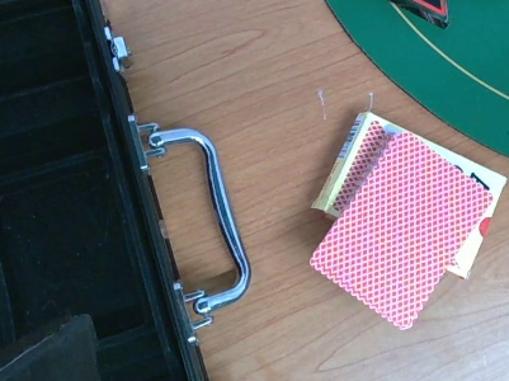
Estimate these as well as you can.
- Is the gripper located right or left of the black case at (39, 211) in the camera view?
- Right
- Compared to the polished metal handle, does the black case at (39, 211) lie to the left or the right in this wrist-camera image?
- Left
- Against the polished metal handle, is the black case at (39, 211) down or up in the picture?
- Up
